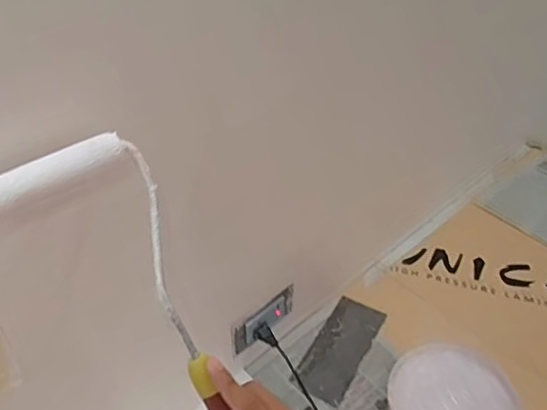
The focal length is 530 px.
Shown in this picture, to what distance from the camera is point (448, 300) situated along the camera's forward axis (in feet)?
2.98

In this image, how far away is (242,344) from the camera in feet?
2.50

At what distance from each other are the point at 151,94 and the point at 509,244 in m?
0.70

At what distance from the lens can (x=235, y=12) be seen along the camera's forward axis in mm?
900

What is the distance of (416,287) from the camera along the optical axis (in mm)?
924

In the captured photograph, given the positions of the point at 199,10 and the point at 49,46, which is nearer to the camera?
the point at 49,46

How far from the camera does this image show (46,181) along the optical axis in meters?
0.36

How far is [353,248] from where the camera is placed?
96.1 centimetres

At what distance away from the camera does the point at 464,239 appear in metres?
1.01

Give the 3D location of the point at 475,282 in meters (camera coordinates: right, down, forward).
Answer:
(0.340, 0.129, 0.938)

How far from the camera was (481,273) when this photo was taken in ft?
3.15

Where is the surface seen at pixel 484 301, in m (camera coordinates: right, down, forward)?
(0.344, 0.155, 0.909)

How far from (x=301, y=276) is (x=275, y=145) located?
0.24m

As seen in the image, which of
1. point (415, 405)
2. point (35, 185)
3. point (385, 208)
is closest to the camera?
point (35, 185)

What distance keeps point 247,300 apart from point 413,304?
27.2cm

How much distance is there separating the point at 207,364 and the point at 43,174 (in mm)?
181

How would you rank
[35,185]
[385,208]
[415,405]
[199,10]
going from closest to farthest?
[35,185]
[415,405]
[199,10]
[385,208]

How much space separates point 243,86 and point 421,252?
1.439 feet

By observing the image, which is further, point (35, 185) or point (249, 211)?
point (249, 211)

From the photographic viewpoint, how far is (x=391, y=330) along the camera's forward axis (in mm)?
880

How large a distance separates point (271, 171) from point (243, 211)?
93mm

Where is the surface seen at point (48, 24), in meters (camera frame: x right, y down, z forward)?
(-0.347, -0.277, 0.781)

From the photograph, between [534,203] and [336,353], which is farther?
[534,203]
